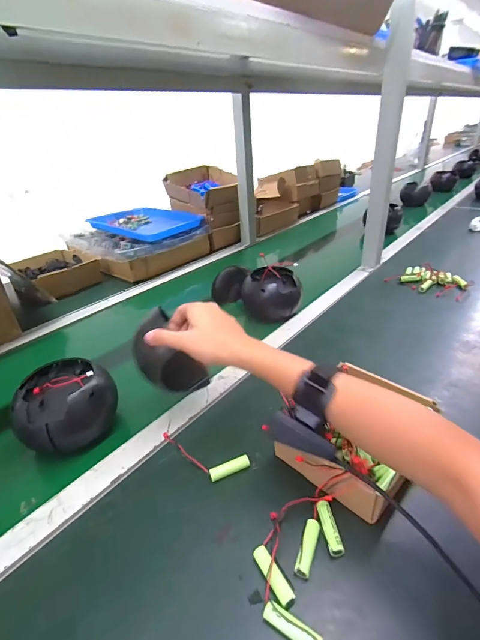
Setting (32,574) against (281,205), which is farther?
(281,205)

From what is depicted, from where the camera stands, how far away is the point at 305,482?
0.40 m

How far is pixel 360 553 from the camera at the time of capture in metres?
0.33

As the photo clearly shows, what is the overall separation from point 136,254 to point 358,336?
24.09 inches

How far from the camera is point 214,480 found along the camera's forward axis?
0.40 metres

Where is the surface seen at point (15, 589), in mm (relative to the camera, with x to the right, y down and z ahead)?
(-211, 254, 316)

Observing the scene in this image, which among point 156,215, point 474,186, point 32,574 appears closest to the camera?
point 32,574

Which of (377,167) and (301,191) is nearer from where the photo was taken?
(377,167)

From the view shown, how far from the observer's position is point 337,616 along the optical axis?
0.29 m

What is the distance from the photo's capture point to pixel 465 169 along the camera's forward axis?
2.08 m

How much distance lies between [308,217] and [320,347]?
3.318 ft

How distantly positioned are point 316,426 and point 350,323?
1.312 ft

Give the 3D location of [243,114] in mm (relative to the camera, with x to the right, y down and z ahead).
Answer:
(10, -599, 980)

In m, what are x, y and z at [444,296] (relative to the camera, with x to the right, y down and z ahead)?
(0.468, -0.054, 0.767)

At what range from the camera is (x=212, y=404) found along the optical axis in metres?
0.50

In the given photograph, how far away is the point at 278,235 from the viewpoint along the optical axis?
1.41m

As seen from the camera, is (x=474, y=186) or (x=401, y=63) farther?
(x=474, y=186)

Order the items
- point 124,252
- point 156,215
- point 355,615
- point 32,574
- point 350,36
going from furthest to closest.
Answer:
point 156,215 > point 124,252 > point 350,36 > point 32,574 > point 355,615

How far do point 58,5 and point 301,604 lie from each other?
0.56m

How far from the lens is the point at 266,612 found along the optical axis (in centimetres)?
28.5

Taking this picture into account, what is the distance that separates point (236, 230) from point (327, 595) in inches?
41.23

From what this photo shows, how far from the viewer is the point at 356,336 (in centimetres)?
65.4

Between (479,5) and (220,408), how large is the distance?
2.60 meters
